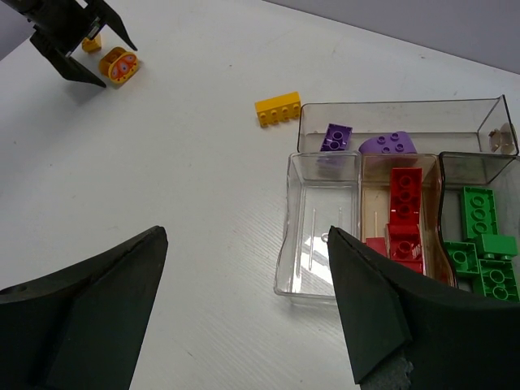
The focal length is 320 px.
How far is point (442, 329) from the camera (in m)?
0.057
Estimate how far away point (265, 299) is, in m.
0.364
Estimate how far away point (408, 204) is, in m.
0.359
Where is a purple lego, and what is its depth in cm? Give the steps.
Pixel: (398, 142)
Edge pixels: (365, 142), (411, 142)
Size in the image = 411 − 365 = 46 px
Real size ≈ 5.3 cm
Distance from the camera = focal length × real size ÷ size in the image = 320 × 5.3 ÷ 46 = 36.9 cm
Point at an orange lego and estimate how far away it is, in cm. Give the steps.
Pixel: (119, 64)
Edge pixels: (107, 76), (131, 53)
Size in the image = √((131 − 107)² + (76 − 53)²) = 33 px
Real size ≈ 5.9 cm
Distance from the camera = focal length × real size ÷ size in the image = 320 × 5.9 ÷ 33 = 57.2 cm
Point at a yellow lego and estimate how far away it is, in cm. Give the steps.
Pixel: (279, 109)
Edge pixels: (258, 115), (299, 104)
Size in the image = √((299 − 258)² + (115 − 104)²) = 42 px
Real size ≈ 6.0 cm
Distance from the camera = focal length × real size ÷ size in the image = 320 × 6.0 ÷ 42 = 45.7 cm
